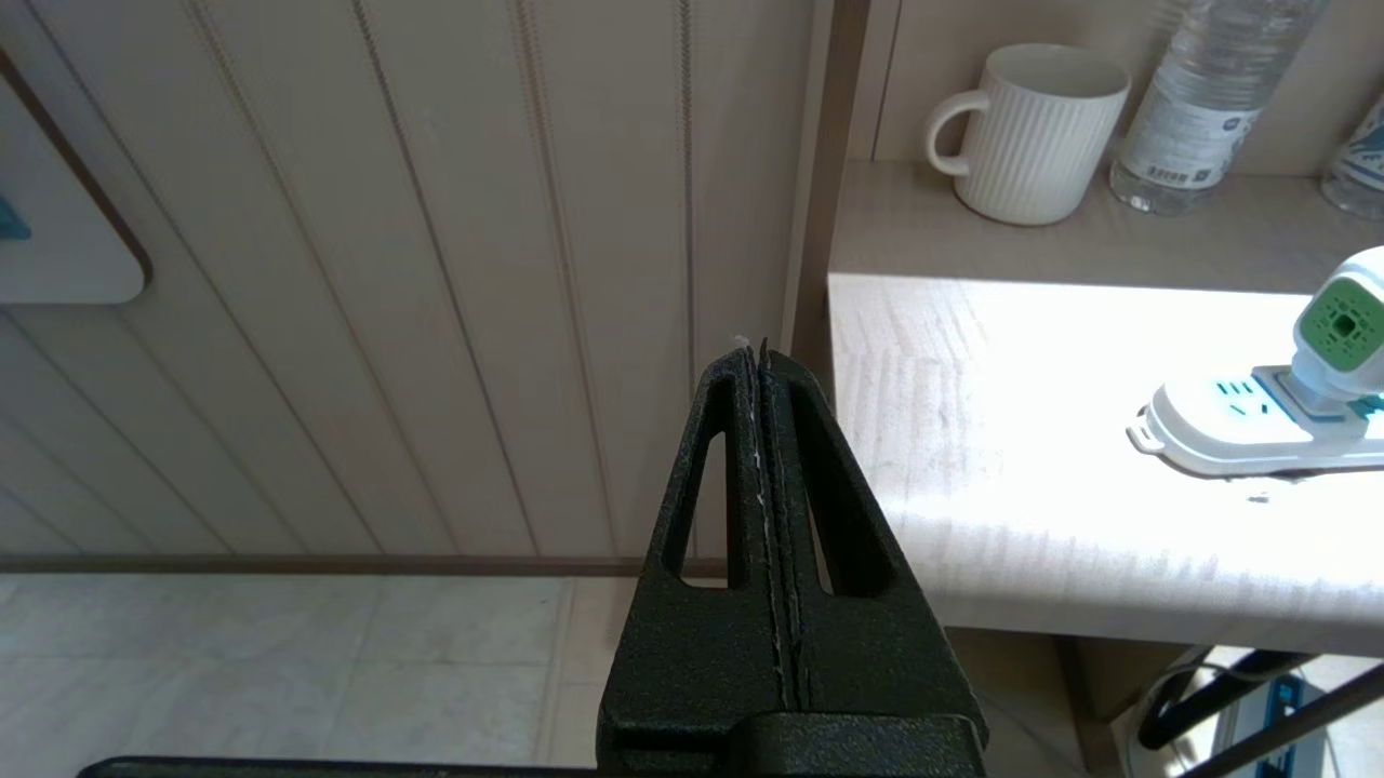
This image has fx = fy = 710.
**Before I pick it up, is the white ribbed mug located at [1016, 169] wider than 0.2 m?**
No.

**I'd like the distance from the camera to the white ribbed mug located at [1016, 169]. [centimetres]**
It's about 47.0 cm away.

